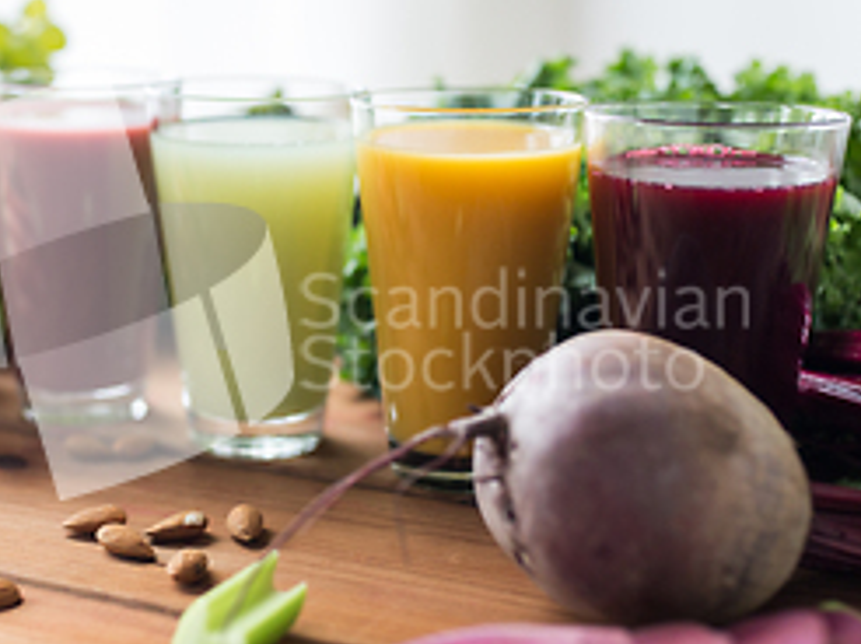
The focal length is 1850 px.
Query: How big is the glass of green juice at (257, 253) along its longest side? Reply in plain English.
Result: Along its longest axis, the glass of green juice at (257, 253) measures 12.6 centimetres.
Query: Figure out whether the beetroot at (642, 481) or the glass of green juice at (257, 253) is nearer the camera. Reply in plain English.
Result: Comparing how far the glass of green juice at (257, 253) and the beetroot at (642, 481) are from the camera, the nearer is the beetroot.
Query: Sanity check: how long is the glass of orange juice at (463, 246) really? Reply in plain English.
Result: At its longest, the glass of orange juice at (463, 246) measures roughly 12.3 centimetres.
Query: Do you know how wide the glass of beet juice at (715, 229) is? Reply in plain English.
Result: The estimated width of the glass of beet juice at (715, 229) is 7.2 centimetres.
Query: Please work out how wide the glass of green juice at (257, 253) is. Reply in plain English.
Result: The glass of green juice at (257, 253) is roughly 5.8 centimetres across.
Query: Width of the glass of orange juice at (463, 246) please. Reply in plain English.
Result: The width across the glass of orange juice at (463, 246) works out to 6.1 centimetres.
